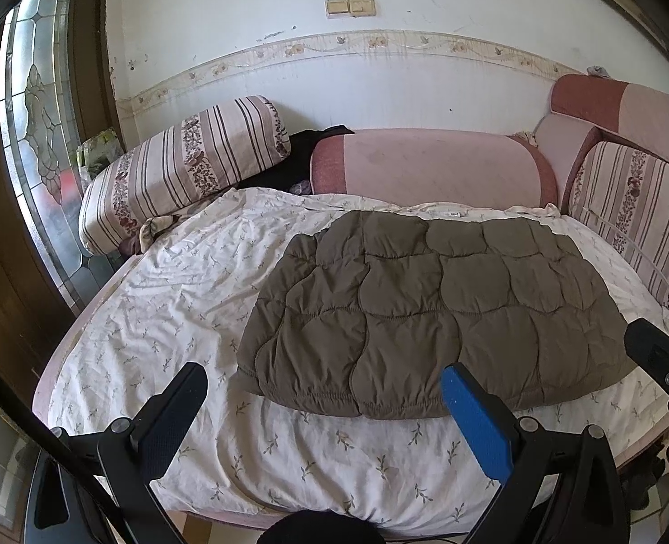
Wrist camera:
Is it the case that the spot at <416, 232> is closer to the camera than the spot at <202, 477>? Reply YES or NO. NO
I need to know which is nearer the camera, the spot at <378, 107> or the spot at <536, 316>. In the depth comparison of the spot at <378, 107> and the spot at <536, 316>, the closer one is the spot at <536, 316>.
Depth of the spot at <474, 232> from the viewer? The distance from the camera to the spot at <474, 232> is 37.6 cm.
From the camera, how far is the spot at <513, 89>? Seen from the camera, the spot at <513, 89> lies at a depth of 75.7 cm.
